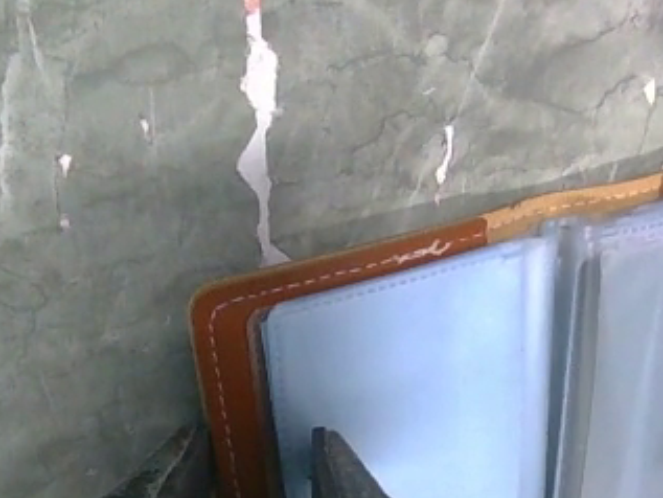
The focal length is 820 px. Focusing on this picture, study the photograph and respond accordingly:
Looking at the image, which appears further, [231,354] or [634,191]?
[634,191]

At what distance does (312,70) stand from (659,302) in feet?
0.29

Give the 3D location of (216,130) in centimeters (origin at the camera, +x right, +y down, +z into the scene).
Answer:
(-1.9, -1.9, 13.4)

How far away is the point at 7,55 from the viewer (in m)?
0.12

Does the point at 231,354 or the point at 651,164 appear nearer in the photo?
the point at 231,354

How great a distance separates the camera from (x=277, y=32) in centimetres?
13.4

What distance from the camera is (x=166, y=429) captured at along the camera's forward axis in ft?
0.47

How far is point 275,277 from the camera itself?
139 mm

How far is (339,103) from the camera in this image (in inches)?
5.60

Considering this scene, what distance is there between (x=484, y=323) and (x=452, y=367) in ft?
0.03

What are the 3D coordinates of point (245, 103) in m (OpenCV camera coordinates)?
(-0.014, -0.023, 0.135)

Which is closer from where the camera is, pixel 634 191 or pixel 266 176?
pixel 266 176

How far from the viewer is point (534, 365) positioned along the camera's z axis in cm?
16.6

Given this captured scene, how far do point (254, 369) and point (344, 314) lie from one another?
0.061 ft

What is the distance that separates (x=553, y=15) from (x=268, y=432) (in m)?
0.09

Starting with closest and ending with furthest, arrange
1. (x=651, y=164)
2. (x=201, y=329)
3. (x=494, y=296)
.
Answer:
1. (x=201, y=329)
2. (x=494, y=296)
3. (x=651, y=164)

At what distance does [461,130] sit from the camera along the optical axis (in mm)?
154

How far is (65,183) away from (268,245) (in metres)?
0.04

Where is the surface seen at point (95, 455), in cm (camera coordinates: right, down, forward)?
(-4.2, 3.6, 14.0)

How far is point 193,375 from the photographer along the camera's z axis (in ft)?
0.47

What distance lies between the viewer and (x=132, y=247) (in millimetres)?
133

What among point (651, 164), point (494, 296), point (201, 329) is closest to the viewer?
point (201, 329)

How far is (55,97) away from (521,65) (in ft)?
0.27
